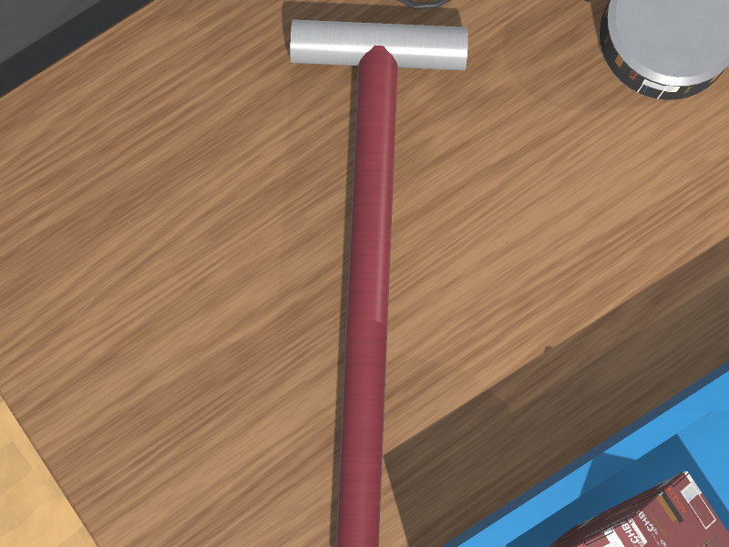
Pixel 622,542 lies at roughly 62.3 cm from the camera.
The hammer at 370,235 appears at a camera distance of 73.7 cm.
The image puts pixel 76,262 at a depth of 75.8 cm.
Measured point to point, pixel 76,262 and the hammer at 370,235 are 18.4 cm apart.
